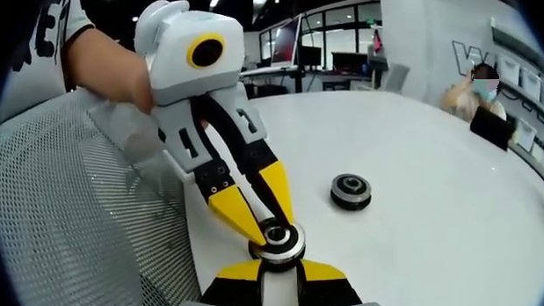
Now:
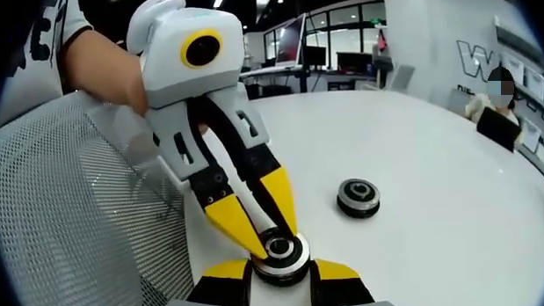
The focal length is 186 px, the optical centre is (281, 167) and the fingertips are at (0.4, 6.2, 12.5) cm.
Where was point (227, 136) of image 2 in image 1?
[227, 132]
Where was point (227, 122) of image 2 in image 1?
[228, 119]
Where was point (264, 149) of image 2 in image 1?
[262, 144]
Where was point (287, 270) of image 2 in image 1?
[284, 256]
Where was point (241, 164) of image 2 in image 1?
[241, 158]
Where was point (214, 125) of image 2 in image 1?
[216, 122]
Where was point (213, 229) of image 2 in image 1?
[215, 220]
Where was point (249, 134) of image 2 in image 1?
[248, 131]
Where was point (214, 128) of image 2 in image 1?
[216, 125]
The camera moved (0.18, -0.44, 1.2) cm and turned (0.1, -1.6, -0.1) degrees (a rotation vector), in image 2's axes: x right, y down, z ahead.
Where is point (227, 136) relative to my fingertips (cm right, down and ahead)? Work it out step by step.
In image 1: (227, 132)
Lens distortion: small
Without the rotation = (227, 132) rotated by (-0.1, 1.6, 0.1) degrees = (233, 133)
Shift in x = 233 − 227 = 6 px, too small to triangulate
Depth ≈ 14.0 cm
Right of the camera ≈ -4.2 cm
Down from the camera ≈ -2.4 cm
From the fingertips = (right, down, depth) − fingertips = (-4.2, -2.4, 14.0) − (0.4, 6.2, 12.5) = (-4.6, -8.6, 1.5) cm
Would the fingertips close on that exact spot? no
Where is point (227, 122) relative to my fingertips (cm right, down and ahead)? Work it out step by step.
In image 1: (228, 119)
Lens distortion: small
Without the rotation = (228, 119) rotated by (-0.1, 1.6, 0.1) degrees = (234, 120)
Shift in x = 234 − 227 = 7 px, too small to triangulate
Depth ≈ 13.2 cm
Right of the camera ≈ -4.0 cm
Down from the camera ≈ -3.4 cm
From the fingertips = (right, down, depth) − fingertips = (-4.0, -3.4, 13.2) − (0.4, 6.2, 12.5) = (-4.4, -9.6, 0.7) cm
Would the fingertips close on that exact spot? no
